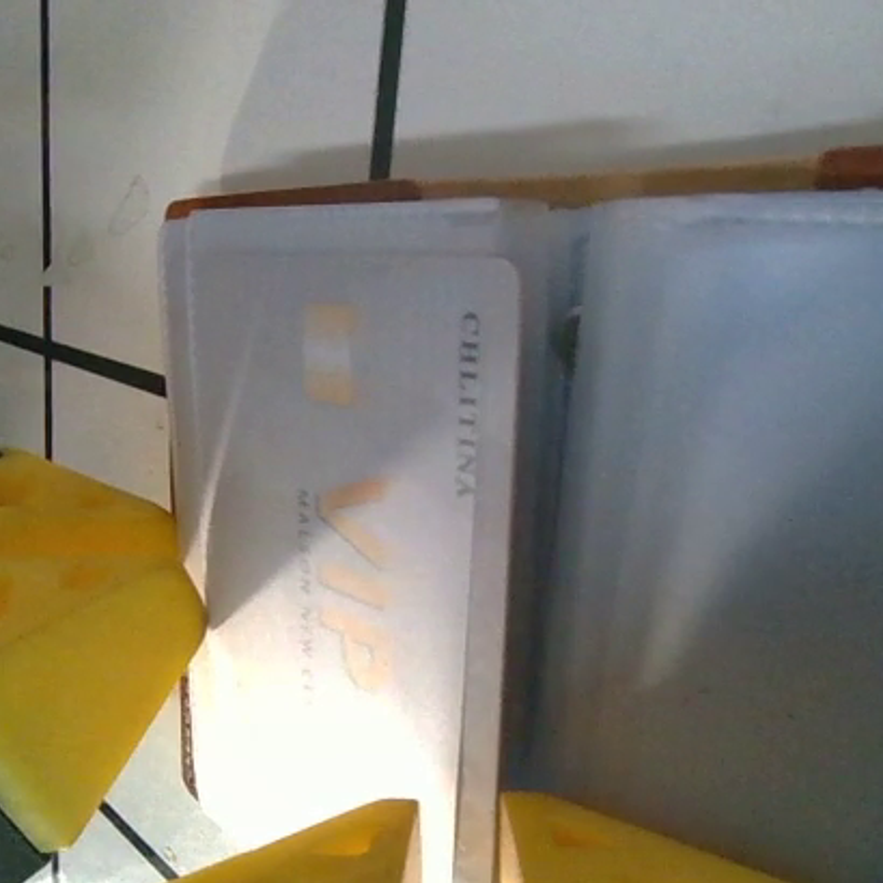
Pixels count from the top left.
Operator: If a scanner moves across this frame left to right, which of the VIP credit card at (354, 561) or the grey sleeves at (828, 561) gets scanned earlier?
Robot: the VIP credit card
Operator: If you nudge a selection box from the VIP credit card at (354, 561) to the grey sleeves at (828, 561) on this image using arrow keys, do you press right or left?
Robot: right
